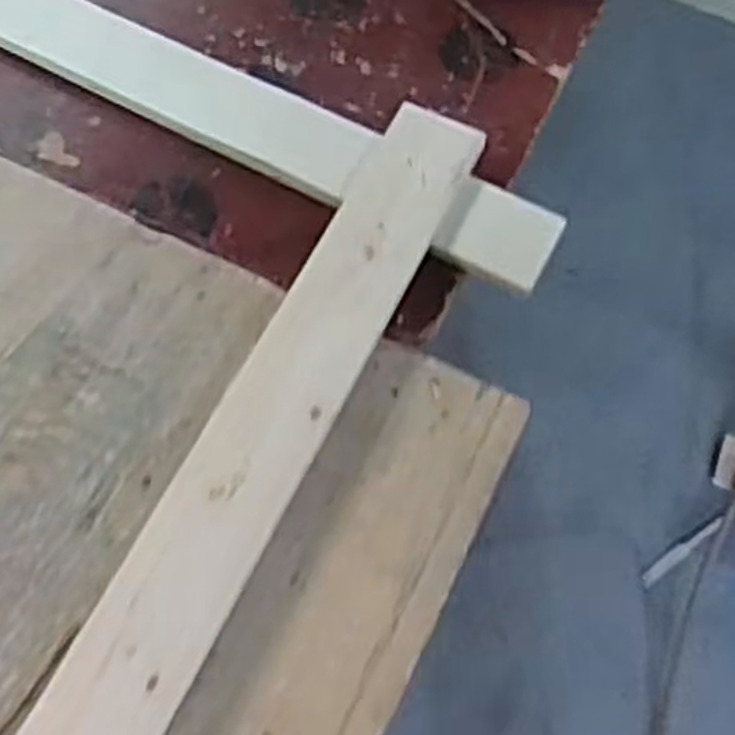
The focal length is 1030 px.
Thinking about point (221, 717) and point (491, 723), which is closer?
point (221, 717)

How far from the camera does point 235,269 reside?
0.755 meters

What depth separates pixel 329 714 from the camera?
24.73 inches

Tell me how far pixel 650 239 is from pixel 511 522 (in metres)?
0.545

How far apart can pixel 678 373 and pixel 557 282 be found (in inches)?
9.30

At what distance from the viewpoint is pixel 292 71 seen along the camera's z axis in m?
0.839

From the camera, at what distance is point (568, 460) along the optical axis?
1.410 meters

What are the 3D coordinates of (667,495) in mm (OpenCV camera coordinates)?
(389, 164, 1396)

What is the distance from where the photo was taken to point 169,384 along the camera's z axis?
71.5 cm

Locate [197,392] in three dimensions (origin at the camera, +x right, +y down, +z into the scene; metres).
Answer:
(-0.119, 0.017, 0.712)

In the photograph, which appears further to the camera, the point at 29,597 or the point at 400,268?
the point at 400,268

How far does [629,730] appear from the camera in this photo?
124.3 centimetres

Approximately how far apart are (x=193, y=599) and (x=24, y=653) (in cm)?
10.9

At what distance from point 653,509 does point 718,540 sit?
0.092 m

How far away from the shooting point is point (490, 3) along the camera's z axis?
89.4 centimetres

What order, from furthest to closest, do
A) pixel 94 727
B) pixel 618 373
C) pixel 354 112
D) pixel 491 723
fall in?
1. pixel 618 373
2. pixel 491 723
3. pixel 354 112
4. pixel 94 727

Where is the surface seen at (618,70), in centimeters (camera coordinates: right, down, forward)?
(38.3, -45.5, 157.0)

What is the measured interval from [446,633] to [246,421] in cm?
66.1

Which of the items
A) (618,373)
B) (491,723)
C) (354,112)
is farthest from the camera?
(618,373)

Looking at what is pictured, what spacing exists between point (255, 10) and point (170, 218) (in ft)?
0.730

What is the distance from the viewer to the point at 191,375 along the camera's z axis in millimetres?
718

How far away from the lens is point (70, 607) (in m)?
0.641

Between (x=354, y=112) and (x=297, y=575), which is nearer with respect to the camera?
(x=297, y=575)
